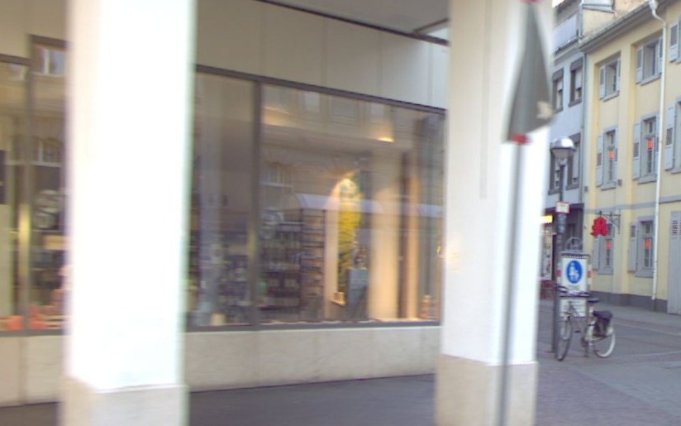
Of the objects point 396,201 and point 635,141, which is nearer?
point 396,201

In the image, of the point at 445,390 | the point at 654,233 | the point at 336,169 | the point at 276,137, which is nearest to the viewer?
the point at 445,390

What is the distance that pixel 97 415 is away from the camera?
201 inches

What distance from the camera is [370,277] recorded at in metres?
11.8

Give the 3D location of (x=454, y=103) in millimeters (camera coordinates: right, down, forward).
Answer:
(1009, -926, 7259)

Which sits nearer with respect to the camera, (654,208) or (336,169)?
(336,169)

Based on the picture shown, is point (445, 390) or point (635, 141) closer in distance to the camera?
point (445, 390)

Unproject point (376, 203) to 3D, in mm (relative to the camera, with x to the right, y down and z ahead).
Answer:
(530, -132, 11889)

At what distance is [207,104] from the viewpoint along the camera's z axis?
9.98 metres

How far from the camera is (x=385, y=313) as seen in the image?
1177cm

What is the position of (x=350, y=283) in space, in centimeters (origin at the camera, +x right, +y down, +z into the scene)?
(17, 114, 1401)

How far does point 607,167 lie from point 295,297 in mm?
19782

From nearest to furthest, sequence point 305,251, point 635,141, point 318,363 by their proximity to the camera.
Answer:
point 318,363 < point 305,251 < point 635,141

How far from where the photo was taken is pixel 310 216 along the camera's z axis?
1655 cm

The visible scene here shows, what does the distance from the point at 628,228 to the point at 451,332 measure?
78.4ft

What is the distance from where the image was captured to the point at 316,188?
54.3ft

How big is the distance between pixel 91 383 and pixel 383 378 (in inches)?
199

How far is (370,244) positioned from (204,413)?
15.0 feet

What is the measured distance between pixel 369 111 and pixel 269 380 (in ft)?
11.9

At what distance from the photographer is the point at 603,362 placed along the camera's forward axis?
12.0 m

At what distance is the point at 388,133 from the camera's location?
1108 cm

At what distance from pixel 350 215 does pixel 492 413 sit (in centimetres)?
1024

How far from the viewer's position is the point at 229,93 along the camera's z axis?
10115mm
